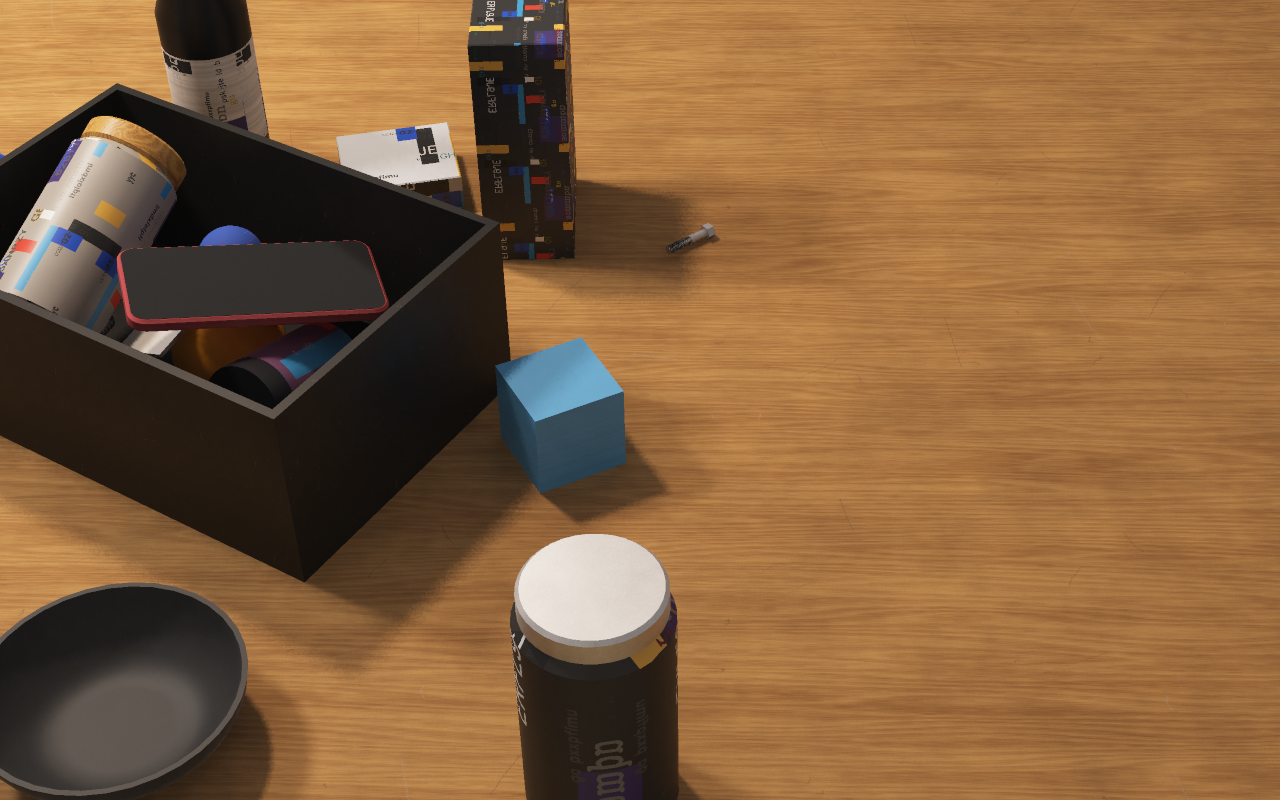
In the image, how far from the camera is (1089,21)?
1513 millimetres

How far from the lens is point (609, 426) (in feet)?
3.656

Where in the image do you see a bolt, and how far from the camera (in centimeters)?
(692, 238), 129.5 centimeters

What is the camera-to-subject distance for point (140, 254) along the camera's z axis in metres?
1.108

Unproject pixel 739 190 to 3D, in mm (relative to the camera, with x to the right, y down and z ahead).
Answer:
(69, -146, 1348)

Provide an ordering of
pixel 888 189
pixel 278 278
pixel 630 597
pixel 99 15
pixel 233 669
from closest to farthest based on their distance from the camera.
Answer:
1. pixel 630 597
2. pixel 233 669
3. pixel 278 278
4. pixel 888 189
5. pixel 99 15

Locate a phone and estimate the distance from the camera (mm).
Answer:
[249,285], 1103 mm

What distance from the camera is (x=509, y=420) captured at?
1.131 metres

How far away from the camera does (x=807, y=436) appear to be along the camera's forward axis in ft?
3.785

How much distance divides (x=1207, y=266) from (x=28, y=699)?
77.8 cm

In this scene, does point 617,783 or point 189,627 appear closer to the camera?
point 617,783

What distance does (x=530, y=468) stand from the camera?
1.122 m

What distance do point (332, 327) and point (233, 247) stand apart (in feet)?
0.241

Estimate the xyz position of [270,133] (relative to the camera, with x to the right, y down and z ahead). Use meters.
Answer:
(-0.269, -0.194, 1.414)

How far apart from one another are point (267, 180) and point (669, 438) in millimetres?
300

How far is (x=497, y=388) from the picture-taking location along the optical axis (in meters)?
1.132

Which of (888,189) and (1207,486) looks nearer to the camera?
(1207,486)

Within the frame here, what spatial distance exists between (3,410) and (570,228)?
0.374m

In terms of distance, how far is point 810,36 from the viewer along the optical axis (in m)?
1.504
